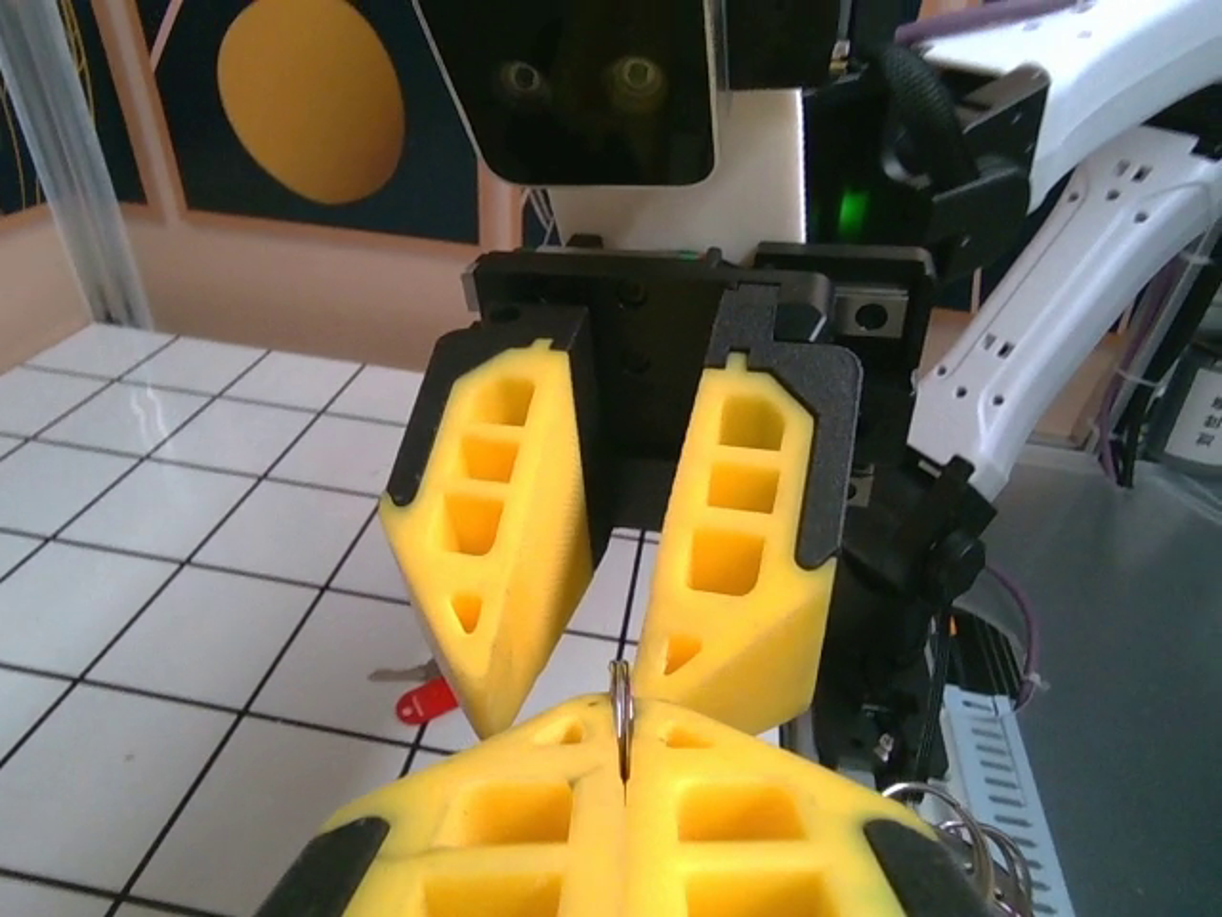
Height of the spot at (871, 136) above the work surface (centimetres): 32.5
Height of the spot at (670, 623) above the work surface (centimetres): 29.0
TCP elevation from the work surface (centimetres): 28.7
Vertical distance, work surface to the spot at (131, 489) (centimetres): 0.0
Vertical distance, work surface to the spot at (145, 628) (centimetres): 0.0
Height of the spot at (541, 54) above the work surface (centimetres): 35.3
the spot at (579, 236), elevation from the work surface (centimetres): 31.6
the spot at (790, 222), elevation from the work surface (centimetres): 32.5
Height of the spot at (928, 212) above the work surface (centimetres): 30.8
